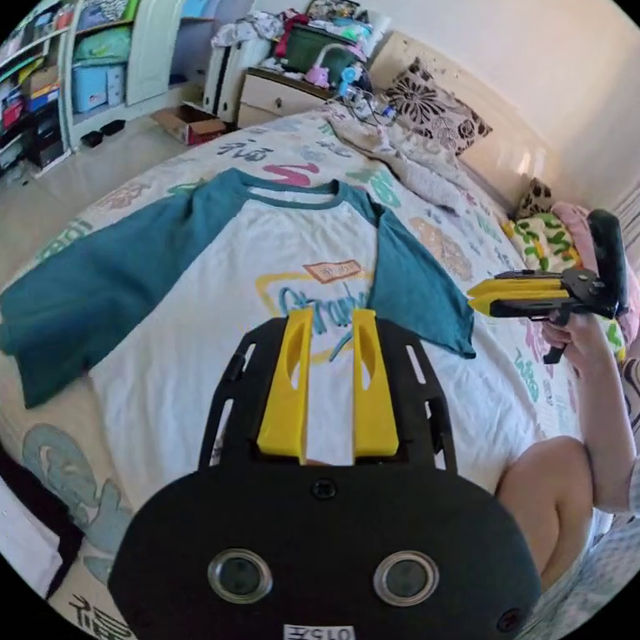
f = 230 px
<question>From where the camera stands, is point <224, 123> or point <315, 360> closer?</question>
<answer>point <315, 360></answer>
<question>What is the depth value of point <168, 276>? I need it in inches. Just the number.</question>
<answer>8.4</answer>
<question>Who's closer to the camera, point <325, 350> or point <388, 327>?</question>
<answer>point <388, 327></answer>
